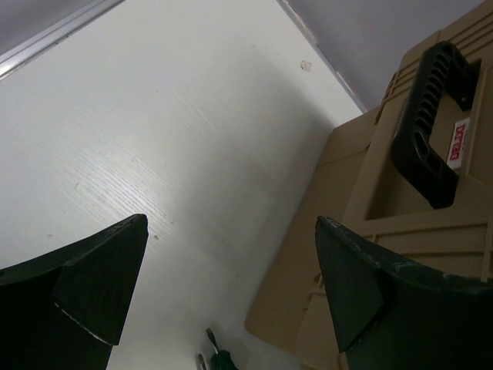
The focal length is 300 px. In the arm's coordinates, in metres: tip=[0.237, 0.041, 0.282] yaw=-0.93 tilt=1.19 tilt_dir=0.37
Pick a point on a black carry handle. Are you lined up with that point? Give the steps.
Black carry handle: pixel (413, 165)
Where the gripper would land if it went straight down: (118, 242)
Error right in the image ≈ 0.153 m
Error up in the image ≈ 0.051 m
Image right, in the arm's axes = (cos(yaw), sin(yaw)) = (cos(-0.93), sin(-0.93)) = (0.598, -0.802)
Image up, in the arm's axes = (-sin(yaw), cos(yaw)) = (0.802, 0.598)
Move = error right × image right + error up × image up = 0.153 × (0.598, -0.802) + 0.051 × (0.802, 0.598) = (0.132, -0.092) m
New position = tip + move = (0.237, 0.041) + (0.132, -0.092) = (0.369, -0.051) m
Length of the move = √(0.132² + (-0.092)²) = 0.161 m
Lined up (within 0.02 m)? 0.161 ≥ 0.02, so no
